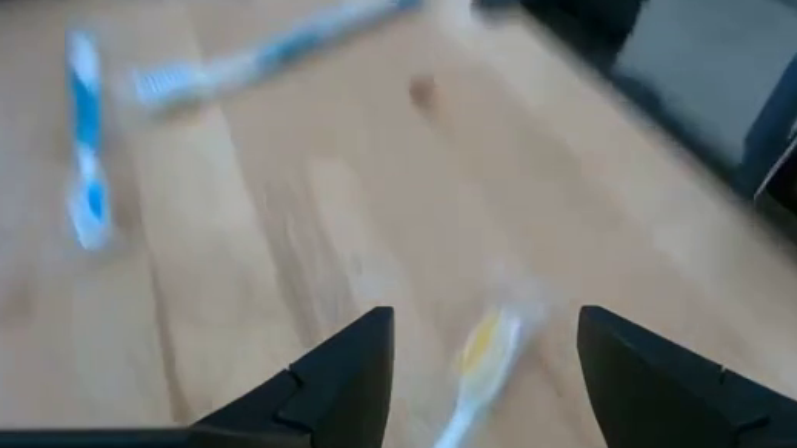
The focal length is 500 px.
wrist cam up-down from the gripper axis to the orange toothbrush near (x=462, y=393) - down by 53 millimetres
sideways offset of the orange toothbrush near (x=462, y=393) from fingertips - left by 2 millimetres
